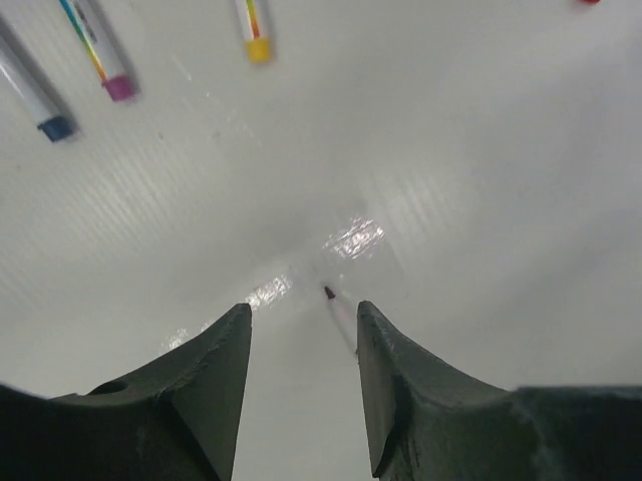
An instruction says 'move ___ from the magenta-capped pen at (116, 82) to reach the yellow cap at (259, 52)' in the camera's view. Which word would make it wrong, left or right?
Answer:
left
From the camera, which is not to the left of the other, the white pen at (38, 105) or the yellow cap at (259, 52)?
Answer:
the yellow cap
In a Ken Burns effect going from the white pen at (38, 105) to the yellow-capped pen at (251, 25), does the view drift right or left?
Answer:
right
